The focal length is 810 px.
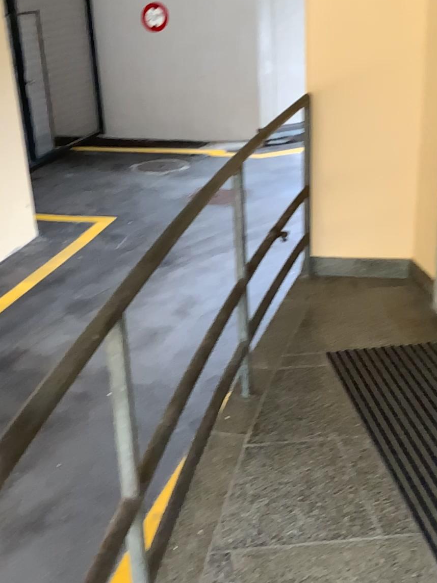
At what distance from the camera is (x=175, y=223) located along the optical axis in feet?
6.68

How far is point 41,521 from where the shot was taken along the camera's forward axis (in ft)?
12.7

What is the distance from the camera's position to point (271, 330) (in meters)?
3.68

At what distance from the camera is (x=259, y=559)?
2.25m

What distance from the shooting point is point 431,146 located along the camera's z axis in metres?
3.90

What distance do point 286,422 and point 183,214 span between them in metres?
1.13

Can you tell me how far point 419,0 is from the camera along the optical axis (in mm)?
3730

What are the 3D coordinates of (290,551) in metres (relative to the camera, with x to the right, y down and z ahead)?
(0.20, 0.73, 2.28)

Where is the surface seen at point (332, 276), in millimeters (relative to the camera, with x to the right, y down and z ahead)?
(589, -78, 4266)

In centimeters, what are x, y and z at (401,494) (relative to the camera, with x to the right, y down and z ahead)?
(56, 62, 251)

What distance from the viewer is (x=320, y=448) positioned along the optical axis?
9.08ft

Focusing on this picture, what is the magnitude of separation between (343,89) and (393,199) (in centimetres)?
61

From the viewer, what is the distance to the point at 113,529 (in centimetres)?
171

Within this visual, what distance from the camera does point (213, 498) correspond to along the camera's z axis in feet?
8.30

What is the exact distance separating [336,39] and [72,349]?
2992mm
